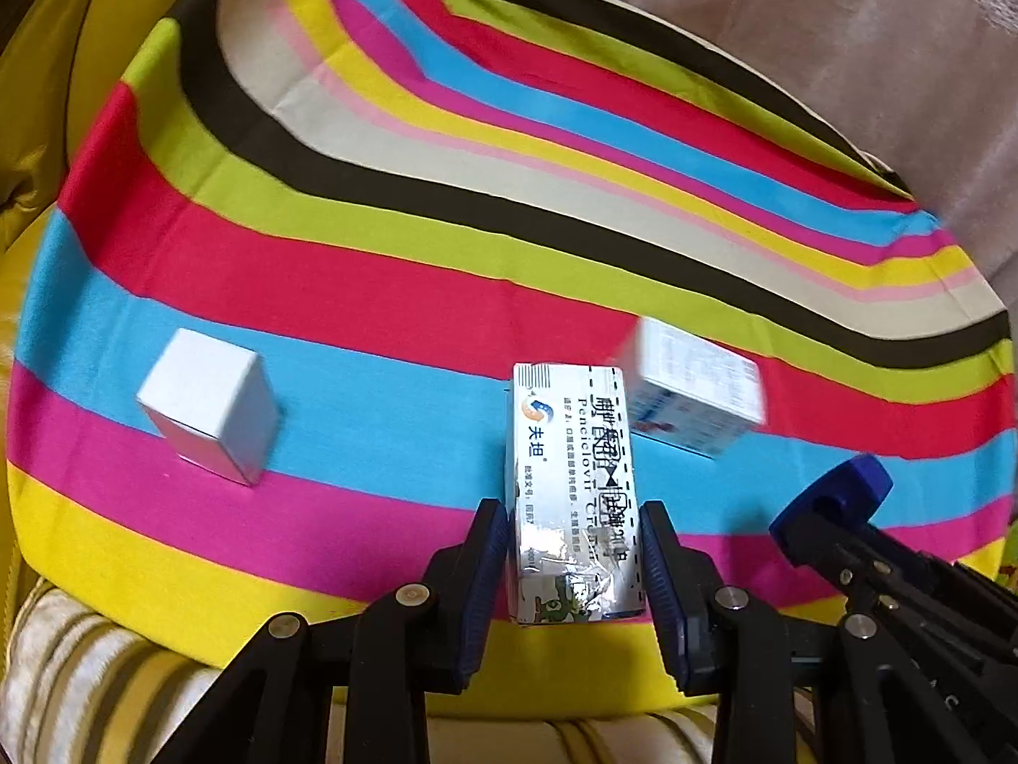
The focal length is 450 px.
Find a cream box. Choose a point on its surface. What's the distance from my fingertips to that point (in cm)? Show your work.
Where the fingertips would meet: pixel (568, 510), depth ≈ 13.1 cm
Cream box: pixel (574, 473), depth ≈ 11.4 cm
Forward = object depth - fingertip depth = 11.4 - 13.1 = -1.7 cm
Right of the fingertips ≈ 0.2 cm
Down from the fingertips ≈ -1.4 cm
Distance = sqrt(forward^2 + right^2 + down^2) = sqrt((-1.7)^2 + 0.2^2 + (-1.4)^2) = 2.2 cm
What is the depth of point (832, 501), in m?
0.139
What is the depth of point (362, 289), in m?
0.201
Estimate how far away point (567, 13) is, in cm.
36.4
